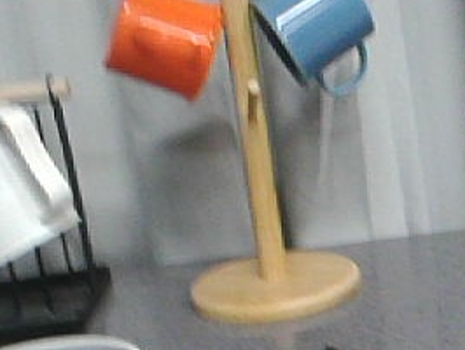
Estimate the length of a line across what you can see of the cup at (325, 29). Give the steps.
True size ≈ 7.3 cm
Edge pixels: (281, 60), (365, 3)
Apparent size = √((365 − 281)² + (60 − 3)²) = 102 px
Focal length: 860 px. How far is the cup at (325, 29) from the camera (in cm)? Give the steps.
Depth = focal length × true size ÷ apparent size = 860 × 7.3 ÷ 102 = 61.5 cm
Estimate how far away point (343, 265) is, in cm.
68.1
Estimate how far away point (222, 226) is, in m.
0.788
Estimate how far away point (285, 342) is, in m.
0.577
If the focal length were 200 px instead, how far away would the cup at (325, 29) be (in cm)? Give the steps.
Depth = focal length × true size ÷ apparent size = 200 × 7.3 ÷ 102 = 14.3 cm
